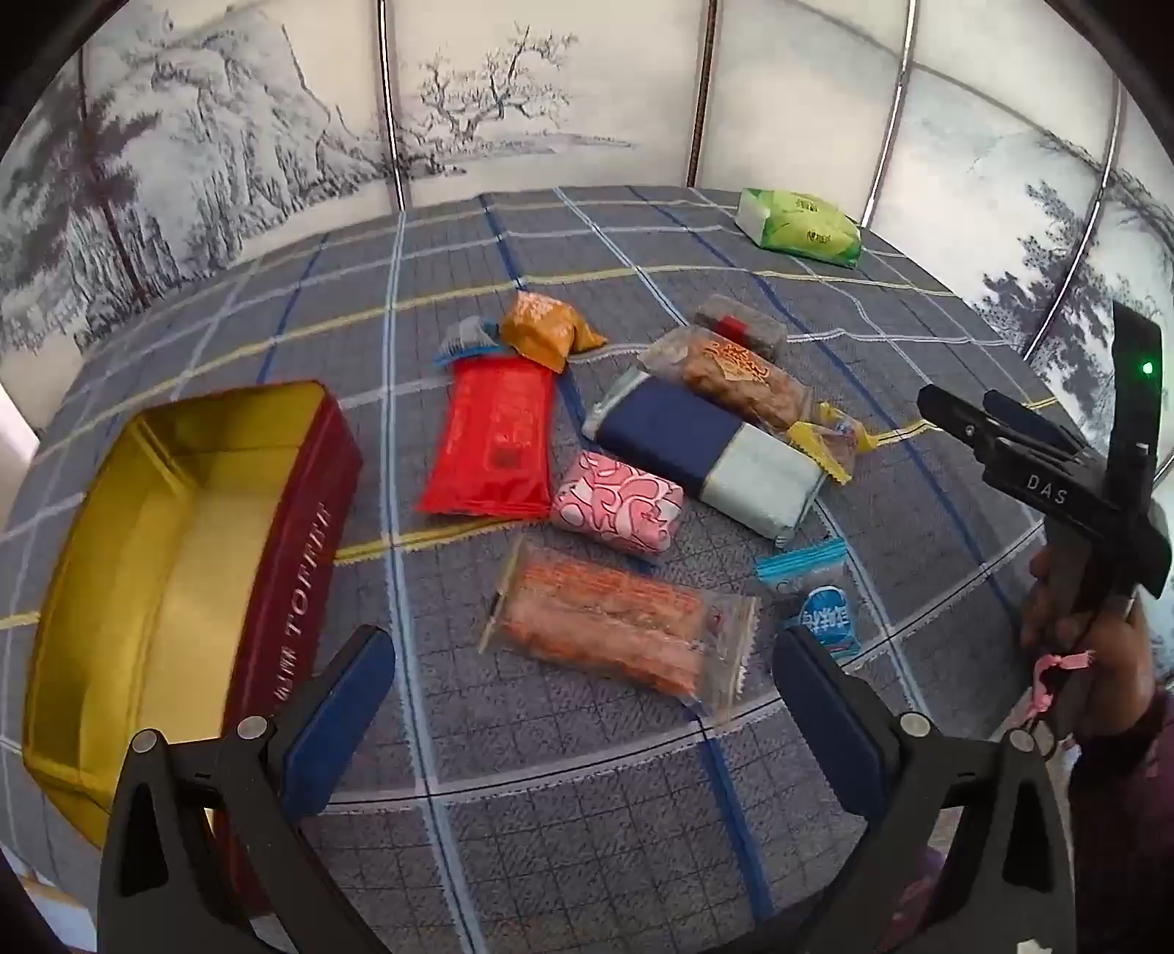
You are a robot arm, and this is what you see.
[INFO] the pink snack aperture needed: 4 centimeters.
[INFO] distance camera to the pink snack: 21 centimeters.
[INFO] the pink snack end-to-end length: 6 centimeters.
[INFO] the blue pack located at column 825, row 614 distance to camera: 18 centimeters.
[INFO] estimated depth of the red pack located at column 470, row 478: 24 centimeters.
